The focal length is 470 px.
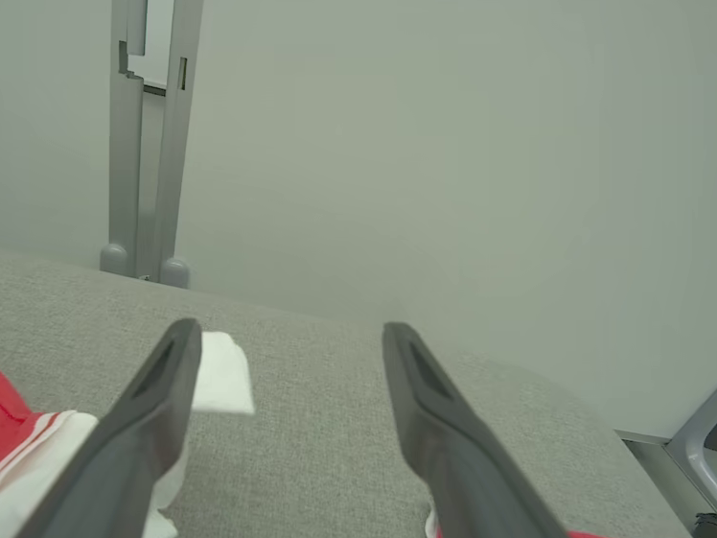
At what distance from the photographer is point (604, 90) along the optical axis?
2.051 feet

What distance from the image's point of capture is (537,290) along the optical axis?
747 millimetres

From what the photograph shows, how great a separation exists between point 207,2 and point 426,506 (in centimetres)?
54.0

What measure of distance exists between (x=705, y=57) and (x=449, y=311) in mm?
427

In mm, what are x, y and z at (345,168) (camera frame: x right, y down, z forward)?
(-19, -130, 625)

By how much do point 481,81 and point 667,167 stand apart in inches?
10.92

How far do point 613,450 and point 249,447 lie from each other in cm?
28.6

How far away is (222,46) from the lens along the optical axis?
53.9cm

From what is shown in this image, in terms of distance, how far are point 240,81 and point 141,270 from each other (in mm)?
308

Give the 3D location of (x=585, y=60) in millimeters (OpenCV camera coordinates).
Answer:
(258, -240, 606)

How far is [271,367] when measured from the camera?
312 mm

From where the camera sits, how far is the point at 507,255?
714mm

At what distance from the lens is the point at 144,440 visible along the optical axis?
0.074 meters

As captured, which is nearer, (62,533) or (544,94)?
(62,533)

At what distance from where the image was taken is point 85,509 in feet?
0.193

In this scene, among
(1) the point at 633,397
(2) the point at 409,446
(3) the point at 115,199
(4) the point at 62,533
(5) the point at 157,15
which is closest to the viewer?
(4) the point at 62,533

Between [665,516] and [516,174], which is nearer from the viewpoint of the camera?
[665,516]

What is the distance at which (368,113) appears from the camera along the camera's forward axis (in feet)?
1.959

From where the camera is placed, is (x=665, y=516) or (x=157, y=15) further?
(x=157, y=15)

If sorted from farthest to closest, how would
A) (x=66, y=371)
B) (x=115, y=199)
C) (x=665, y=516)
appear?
1. (x=115, y=199)
2. (x=665, y=516)
3. (x=66, y=371)

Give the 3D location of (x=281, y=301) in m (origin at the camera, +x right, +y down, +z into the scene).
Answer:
(-0.117, 0.049, 0.704)

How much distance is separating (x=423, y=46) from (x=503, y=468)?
0.576m

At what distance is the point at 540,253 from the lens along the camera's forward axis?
2.359 ft
